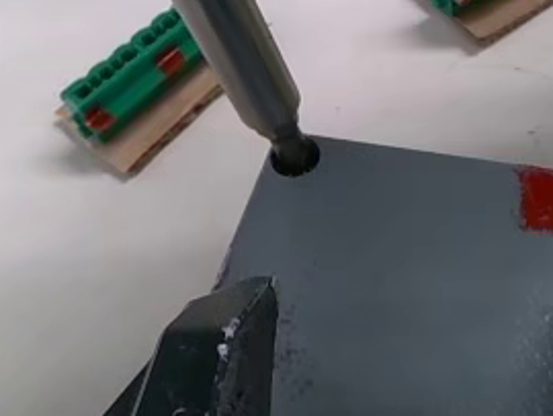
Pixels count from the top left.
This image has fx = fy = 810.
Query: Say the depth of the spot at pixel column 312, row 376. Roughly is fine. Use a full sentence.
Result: By my estimate, the spot at pixel column 312, row 376 is 10 cm from the camera.
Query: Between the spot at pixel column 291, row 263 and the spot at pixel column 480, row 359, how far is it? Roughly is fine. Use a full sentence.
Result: The spot at pixel column 291, row 263 lies at a distance from the spot at pixel column 480, row 359 of about 3 cm.
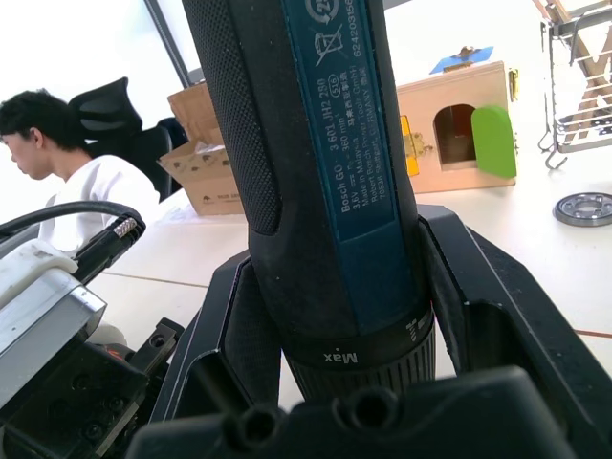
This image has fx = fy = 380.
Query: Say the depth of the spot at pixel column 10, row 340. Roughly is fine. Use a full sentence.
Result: By my estimate, the spot at pixel column 10, row 340 is 9 cm from the camera.
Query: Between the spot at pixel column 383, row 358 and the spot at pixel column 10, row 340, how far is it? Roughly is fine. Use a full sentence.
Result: The spot at pixel column 383, row 358 lies at a distance from the spot at pixel column 10, row 340 of about 9 cm.
